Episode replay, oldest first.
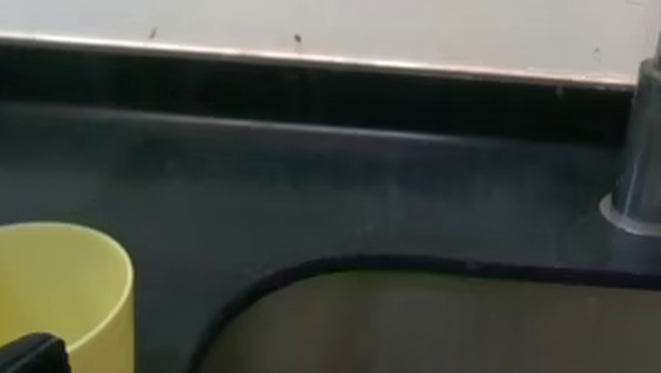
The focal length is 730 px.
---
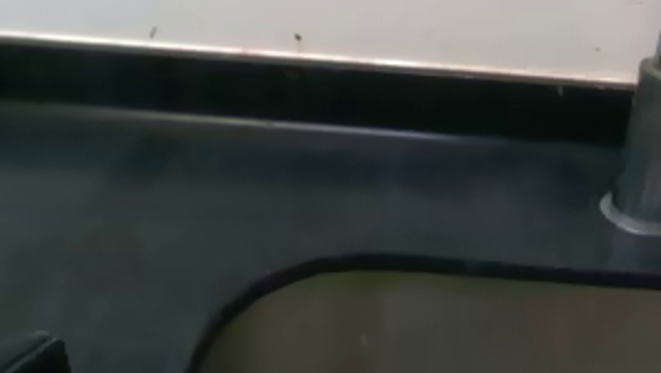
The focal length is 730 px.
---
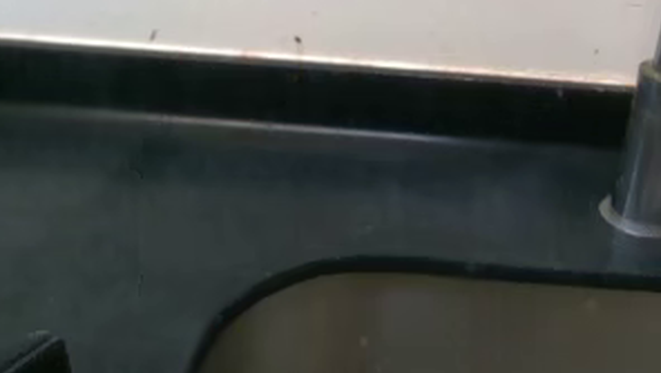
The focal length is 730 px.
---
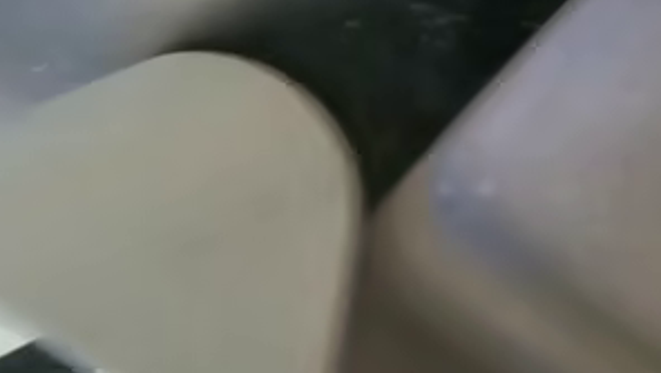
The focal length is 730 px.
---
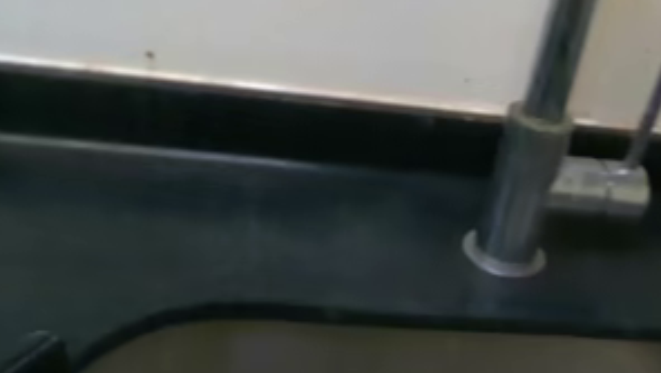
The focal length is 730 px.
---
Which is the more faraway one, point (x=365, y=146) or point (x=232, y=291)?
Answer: Point (x=365, y=146).
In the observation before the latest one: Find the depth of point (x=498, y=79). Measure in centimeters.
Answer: 16.9 cm.
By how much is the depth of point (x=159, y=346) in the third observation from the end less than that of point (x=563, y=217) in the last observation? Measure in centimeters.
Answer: 13.6 cm.
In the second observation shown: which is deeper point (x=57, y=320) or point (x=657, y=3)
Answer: Point (x=657, y=3).
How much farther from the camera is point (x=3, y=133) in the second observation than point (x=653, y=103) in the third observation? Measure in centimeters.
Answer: 13.8 cm.
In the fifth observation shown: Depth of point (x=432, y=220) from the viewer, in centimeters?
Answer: 46.3 cm.
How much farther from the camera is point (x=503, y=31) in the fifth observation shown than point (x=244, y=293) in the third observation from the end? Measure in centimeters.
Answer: 11.7 cm.
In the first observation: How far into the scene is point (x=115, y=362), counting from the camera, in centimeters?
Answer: 25.4 cm.
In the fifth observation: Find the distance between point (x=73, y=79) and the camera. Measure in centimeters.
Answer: 49.0 cm.
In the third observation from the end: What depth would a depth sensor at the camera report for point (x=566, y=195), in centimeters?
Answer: 44.4 cm.
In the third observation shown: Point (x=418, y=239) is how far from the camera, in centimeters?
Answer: 40.8 cm.
